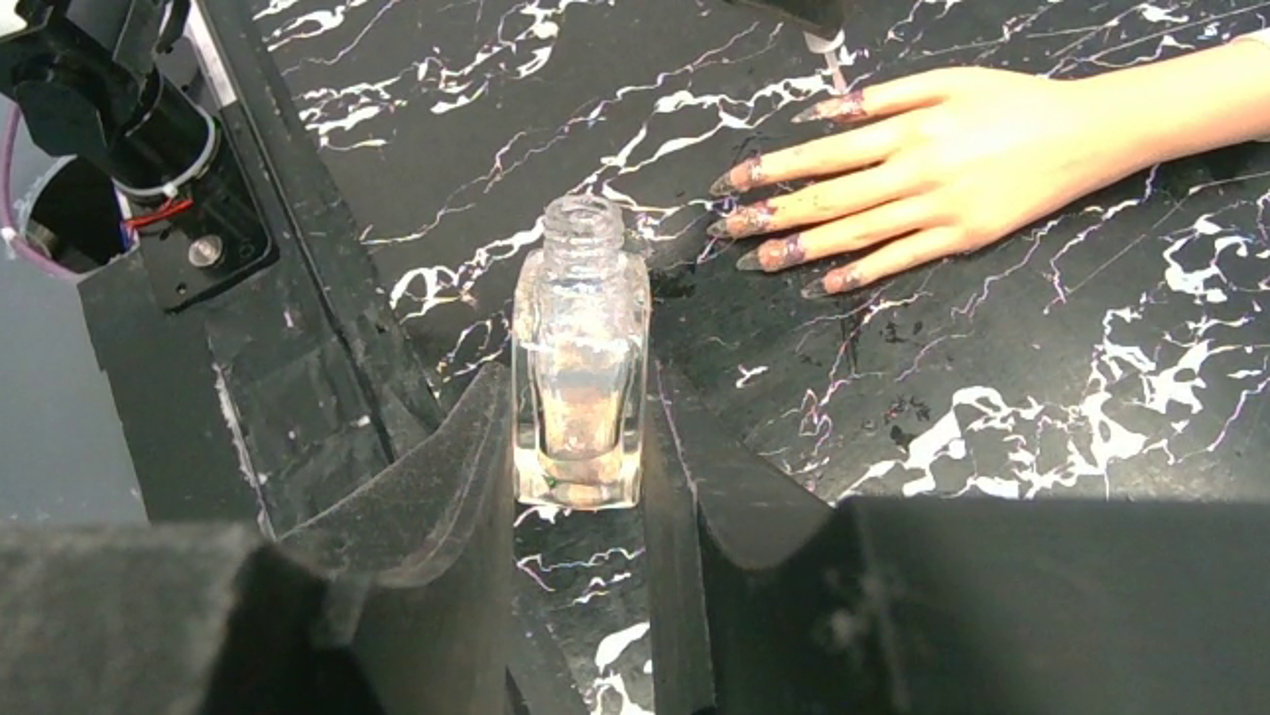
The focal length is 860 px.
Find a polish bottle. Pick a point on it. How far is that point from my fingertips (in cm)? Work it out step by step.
Where the fingertips would meet: pixel (552, 370), depth ≈ 14.9 cm
Polish bottle: pixel (581, 290), depth ≈ 12.7 cm
Ahead = object depth - fingertip depth = 12.7 - 14.9 = -2.2 cm
Right of the fingertips ≈ 0.5 cm
Down from the fingertips ≈ -1.4 cm
Total distance = √(ahead² + right² + down²) = √((-2.2)² + 0.5² + (-1.4)²) = 2.7 cm
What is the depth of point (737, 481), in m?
0.09
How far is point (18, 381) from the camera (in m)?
0.47
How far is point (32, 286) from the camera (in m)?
0.49
